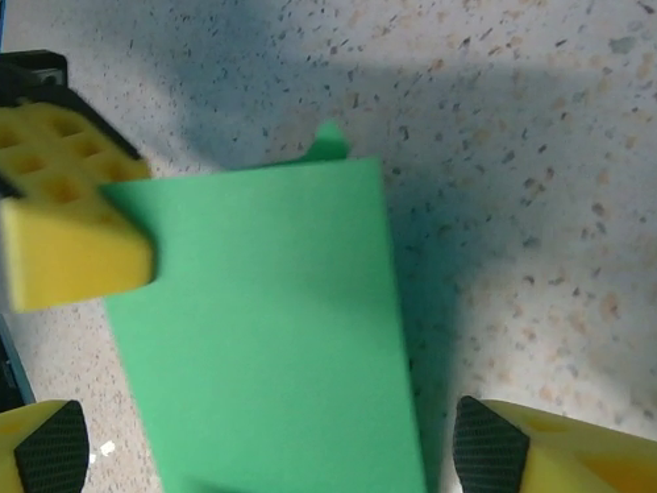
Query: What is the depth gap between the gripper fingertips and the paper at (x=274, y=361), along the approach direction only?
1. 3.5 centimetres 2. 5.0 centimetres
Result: 1. 3.5 centimetres
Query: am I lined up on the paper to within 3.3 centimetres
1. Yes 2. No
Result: 1. Yes
